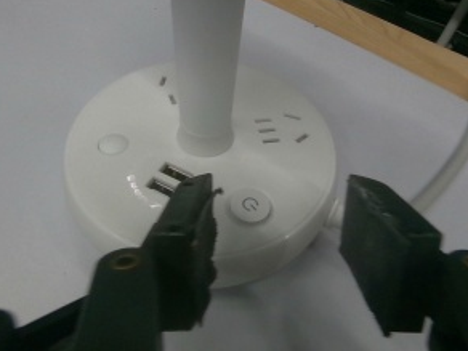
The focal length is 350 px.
> Of the USB ports or the power button @ (250, 205), which would a left-moving sweep hit last? Return JSON.
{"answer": "the USB ports"}
> A guess about which side of the power button @ (250, 205) the USB ports is on turned out incorrect. Which side was guessed, right or left? Return JSON.
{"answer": "right"}
